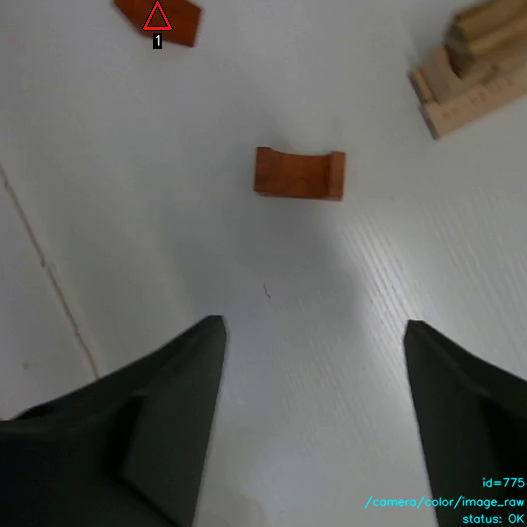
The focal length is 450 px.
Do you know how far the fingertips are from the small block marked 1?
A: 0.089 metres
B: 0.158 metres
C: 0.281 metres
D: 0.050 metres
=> C: 0.281 metres
